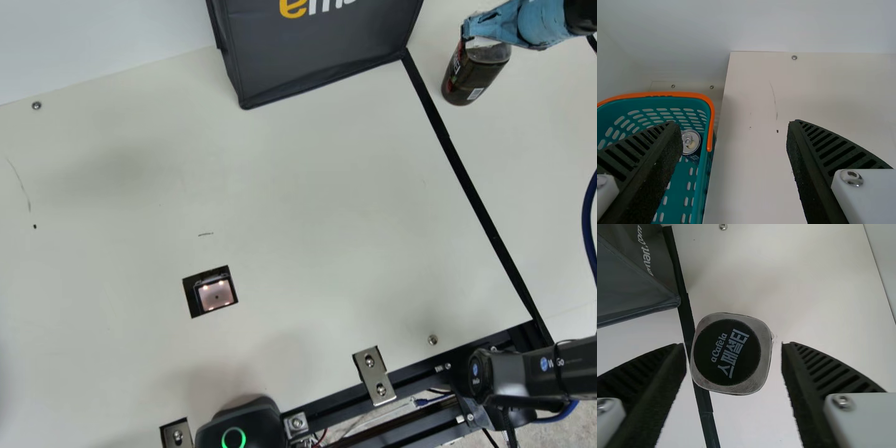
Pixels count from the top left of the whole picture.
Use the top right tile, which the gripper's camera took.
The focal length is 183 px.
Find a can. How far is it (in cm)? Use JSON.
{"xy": [691, 141], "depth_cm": 36.8}
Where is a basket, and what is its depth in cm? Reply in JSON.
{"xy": [710, 126], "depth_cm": 32.3}
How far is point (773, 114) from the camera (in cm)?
40.0
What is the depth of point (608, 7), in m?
0.40
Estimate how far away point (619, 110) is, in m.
0.41
